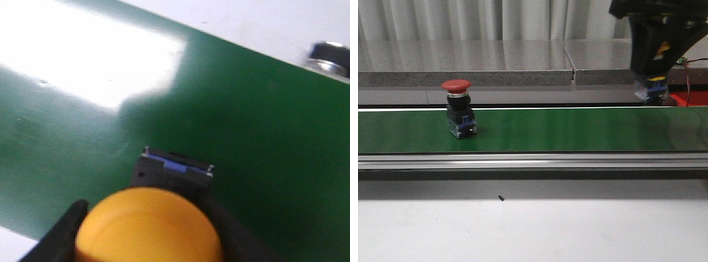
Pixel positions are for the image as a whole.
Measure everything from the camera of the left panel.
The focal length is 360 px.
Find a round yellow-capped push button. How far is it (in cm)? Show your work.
Pixel: (148, 249)
Opposite edges: (75, 249), (221, 249)
Apparent size = 221 - 75 = 146 px
Actual size ≈ 3.6 cm
Depth = focal length · actual size / apparent size = 360 · 3.6 / 146 = 8.9 cm
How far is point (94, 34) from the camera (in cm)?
21.1
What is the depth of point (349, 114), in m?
0.21
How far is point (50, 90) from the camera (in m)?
0.21
